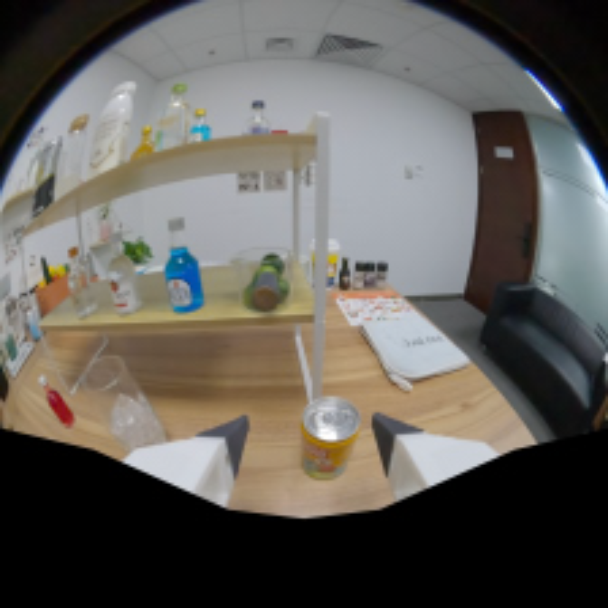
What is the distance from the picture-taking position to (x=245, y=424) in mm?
118

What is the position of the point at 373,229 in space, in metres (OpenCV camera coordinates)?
(0.632, -0.700, 2.033)

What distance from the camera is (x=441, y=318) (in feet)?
6.85

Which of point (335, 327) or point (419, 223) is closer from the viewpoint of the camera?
point (335, 327)

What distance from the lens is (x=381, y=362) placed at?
398 mm

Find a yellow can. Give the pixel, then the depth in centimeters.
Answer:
(329, 438), 17.4 centimeters

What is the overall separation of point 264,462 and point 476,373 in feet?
1.32

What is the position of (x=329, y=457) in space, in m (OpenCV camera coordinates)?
(0.023, 0.139, 0.185)

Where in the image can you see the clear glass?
[120,394]

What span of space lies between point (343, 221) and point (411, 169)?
34.94 inches

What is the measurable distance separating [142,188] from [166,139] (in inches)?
7.94

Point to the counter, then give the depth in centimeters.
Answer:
[449, 400], 30.6 centimeters

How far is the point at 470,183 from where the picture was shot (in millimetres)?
1908

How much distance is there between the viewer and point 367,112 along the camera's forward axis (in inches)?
60.43

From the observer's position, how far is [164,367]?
1.227 feet

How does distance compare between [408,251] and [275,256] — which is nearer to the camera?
[275,256]

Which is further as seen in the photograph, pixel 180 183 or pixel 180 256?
pixel 180 183

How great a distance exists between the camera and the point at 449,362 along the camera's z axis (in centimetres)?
36.8

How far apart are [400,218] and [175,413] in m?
2.28

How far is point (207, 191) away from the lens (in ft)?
5.51
